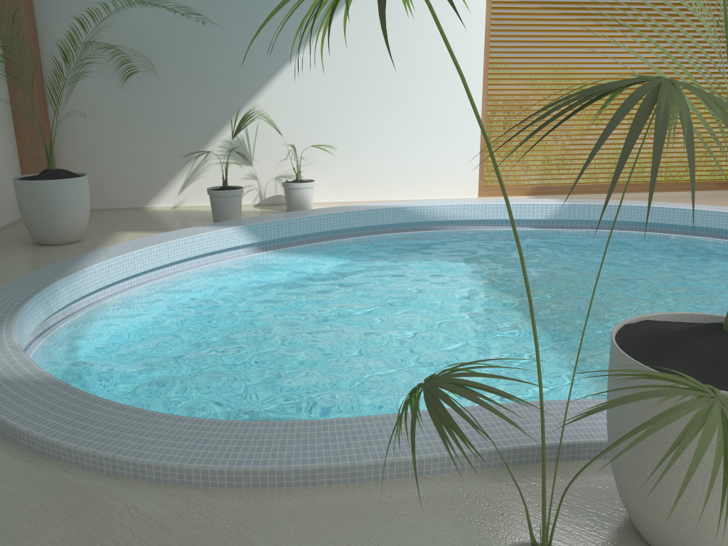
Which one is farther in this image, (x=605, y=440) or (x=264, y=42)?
(x=264, y=42)

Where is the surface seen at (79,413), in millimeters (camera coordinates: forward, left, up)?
(2684, 1209, -598)

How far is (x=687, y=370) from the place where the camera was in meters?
1.75

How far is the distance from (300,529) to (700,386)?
4.46 feet

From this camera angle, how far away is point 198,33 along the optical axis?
7.60 m

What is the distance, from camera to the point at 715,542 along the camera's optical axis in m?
1.74

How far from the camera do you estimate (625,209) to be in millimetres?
7679

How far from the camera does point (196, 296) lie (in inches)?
211

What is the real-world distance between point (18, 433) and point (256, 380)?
141cm

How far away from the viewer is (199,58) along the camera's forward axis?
25.2 ft

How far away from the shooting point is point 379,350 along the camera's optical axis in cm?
419

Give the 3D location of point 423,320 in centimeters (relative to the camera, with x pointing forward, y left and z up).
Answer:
(474, -45, -36)

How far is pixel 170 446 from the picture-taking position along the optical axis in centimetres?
242

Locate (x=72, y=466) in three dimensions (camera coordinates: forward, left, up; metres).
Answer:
(2.44, 1.13, -0.75)

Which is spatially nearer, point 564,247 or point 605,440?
point 605,440

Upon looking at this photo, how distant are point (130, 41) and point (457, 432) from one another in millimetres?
7554

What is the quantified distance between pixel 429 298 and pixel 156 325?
2.18 m

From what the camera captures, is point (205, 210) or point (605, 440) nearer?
point (605, 440)

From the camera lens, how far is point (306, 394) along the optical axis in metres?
3.58

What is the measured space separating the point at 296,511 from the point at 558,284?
4.03 metres

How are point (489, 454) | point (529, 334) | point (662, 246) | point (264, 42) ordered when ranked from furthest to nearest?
point (264, 42) > point (662, 246) > point (529, 334) > point (489, 454)

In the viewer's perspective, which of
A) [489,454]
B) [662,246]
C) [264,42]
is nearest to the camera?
[489,454]

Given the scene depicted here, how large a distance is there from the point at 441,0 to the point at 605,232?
3.53 m
